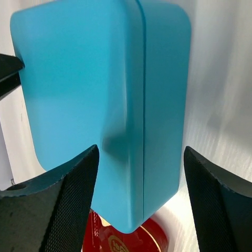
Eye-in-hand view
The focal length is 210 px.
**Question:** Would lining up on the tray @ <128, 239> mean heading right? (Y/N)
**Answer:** N

